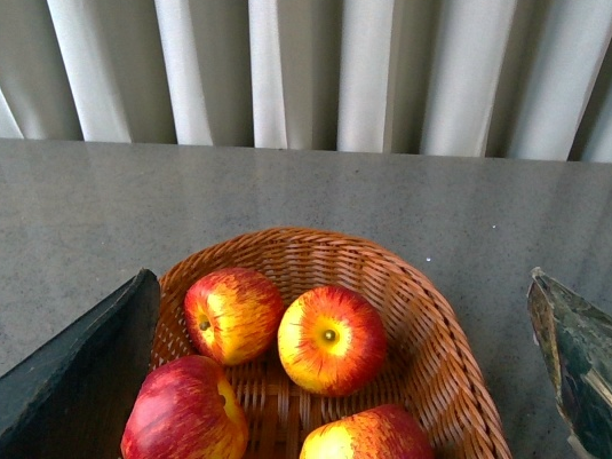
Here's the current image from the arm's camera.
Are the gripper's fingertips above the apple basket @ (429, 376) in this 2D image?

Yes

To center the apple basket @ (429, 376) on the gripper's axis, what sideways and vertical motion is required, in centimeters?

Right by 8.0 cm, down by 19.1 cm

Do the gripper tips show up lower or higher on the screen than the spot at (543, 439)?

Higher

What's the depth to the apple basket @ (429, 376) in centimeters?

30.6 cm

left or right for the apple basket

Right

